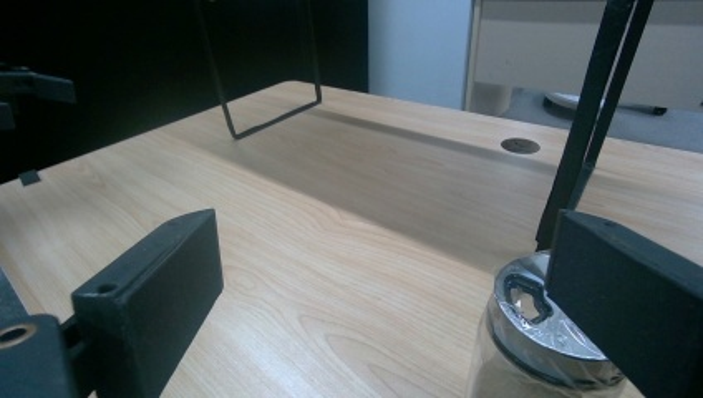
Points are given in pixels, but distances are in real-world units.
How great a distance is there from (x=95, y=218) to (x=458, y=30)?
163.1 centimetres

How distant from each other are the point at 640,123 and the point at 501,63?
86.4cm

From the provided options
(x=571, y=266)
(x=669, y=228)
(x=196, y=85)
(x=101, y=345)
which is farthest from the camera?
(x=196, y=85)

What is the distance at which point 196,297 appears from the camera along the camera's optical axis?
0.270 ft

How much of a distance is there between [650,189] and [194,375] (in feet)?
1.72

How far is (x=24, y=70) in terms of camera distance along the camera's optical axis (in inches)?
18.15

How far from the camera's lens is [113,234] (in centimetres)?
42.8

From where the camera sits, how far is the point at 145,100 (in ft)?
4.05

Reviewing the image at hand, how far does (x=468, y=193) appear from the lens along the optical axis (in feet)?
1.49

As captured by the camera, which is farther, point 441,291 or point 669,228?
point 669,228

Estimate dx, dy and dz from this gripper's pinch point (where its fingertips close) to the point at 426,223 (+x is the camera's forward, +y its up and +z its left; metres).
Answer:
(0.297, -0.017, -0.078)

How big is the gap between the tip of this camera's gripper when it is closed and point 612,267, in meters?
0.06

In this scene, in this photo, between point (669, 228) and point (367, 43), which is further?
point (367, 43)

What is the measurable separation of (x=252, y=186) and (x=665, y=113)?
2322 mm

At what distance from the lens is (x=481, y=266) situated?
1.138 ft

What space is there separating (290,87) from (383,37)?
1221 millimetres

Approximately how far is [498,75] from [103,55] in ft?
5.05

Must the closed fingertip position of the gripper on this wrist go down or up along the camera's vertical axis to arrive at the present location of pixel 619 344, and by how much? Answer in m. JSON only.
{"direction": "down", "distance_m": 0.022}

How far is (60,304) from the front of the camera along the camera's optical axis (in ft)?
1.11

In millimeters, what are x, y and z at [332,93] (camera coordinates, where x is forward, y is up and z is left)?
(810, 241, 40)

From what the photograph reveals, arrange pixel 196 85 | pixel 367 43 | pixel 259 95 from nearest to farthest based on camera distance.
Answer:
pixel 259 95, pixel 196 85, pixel 367 43

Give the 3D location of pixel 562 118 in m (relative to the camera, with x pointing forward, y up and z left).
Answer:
(2.033, 0.467, -1.205)

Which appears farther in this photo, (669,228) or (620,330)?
(669,228)

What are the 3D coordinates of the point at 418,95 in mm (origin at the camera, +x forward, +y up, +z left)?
(1926, 564, -365)

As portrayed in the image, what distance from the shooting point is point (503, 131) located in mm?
598

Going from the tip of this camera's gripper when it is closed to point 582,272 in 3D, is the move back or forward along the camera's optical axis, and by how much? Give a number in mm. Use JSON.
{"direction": "back", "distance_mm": 28}

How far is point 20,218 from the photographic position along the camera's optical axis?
466mm
